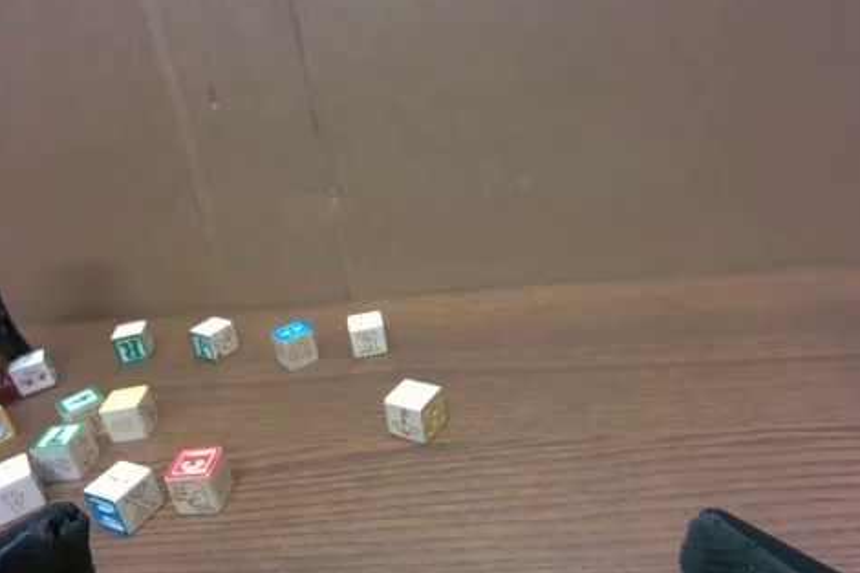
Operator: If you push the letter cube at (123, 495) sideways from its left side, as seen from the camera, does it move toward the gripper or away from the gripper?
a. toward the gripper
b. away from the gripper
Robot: a. toward the gripper
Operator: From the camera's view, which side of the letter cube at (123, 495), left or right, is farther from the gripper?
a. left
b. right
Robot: a. left
